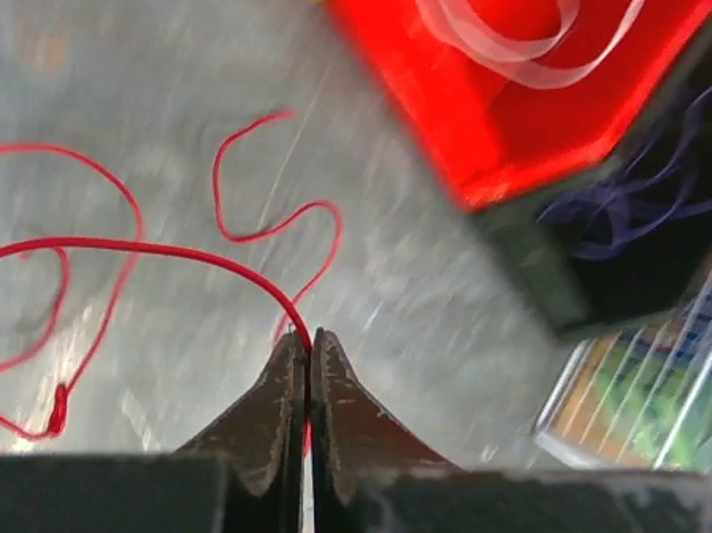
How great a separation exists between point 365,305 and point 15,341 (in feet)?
0.53

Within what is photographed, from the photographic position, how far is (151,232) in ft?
0.80

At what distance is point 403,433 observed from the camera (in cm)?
8.9

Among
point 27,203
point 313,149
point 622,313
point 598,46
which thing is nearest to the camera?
point 27,203

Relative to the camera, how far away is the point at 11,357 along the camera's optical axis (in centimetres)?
22.2

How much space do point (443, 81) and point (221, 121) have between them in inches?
3.68

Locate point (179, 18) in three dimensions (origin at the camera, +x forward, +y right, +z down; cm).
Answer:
(23.3, -6.7, -9.5)

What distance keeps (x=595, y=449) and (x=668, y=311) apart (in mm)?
104

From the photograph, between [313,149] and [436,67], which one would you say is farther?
[313,149]

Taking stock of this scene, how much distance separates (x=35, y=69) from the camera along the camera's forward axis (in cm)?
20.8

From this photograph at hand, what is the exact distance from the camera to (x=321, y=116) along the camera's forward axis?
0.911 feet

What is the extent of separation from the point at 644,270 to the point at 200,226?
0.844 ft

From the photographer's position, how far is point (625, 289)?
0.36 m

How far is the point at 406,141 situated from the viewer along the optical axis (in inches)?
12.16

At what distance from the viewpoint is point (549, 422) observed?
0.42 metres

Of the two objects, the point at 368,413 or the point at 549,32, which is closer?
the point at 368,413

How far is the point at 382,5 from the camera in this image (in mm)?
237

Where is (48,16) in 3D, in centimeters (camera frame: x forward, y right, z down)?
(20.7, -10.6, -8.6)

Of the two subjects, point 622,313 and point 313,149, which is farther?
point 622,313

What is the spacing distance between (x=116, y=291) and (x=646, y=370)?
1.050ft

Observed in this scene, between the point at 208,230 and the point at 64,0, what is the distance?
0.10 m

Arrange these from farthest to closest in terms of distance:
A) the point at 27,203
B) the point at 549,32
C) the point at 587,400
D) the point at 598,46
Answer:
the point at 587,400
the point at 549,32
the point at 598,46
the point at 27,203

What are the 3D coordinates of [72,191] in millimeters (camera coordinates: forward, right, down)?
(223, -105, -28)
